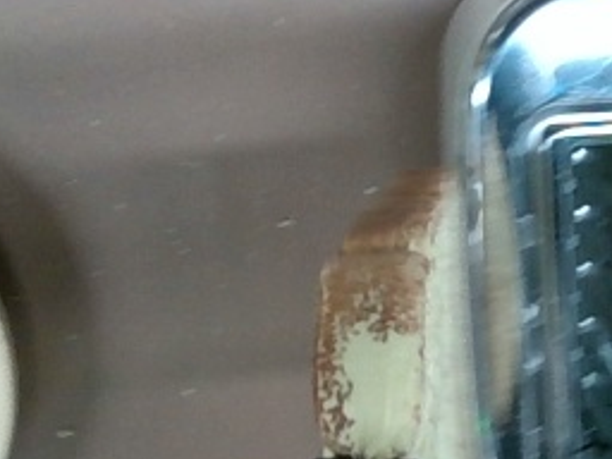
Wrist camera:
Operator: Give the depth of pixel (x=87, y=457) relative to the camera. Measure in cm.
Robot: 53.6 centimeters
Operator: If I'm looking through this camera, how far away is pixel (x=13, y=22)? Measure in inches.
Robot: 18.6 inches
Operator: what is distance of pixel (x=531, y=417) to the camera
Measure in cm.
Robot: 31.2 centimeters
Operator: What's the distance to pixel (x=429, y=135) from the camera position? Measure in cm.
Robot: 46.6 centimeters
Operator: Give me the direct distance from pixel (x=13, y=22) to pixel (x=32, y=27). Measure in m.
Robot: 0.010 meters
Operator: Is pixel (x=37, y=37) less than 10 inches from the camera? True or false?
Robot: false
